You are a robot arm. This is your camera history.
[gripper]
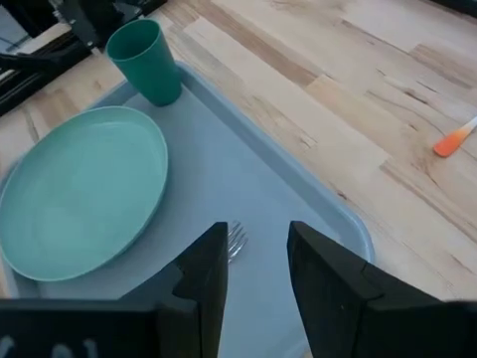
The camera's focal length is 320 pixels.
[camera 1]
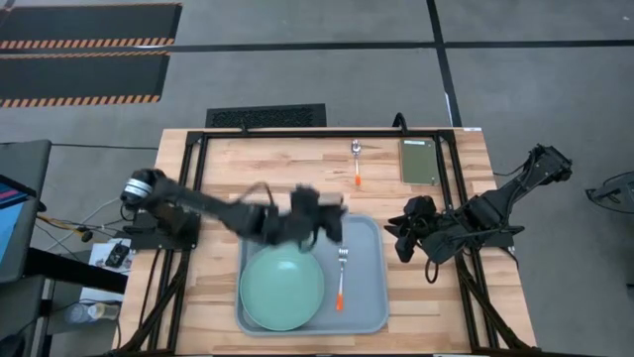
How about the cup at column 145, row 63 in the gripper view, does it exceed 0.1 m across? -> No.
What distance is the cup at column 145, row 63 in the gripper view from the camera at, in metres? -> 0.413 m.
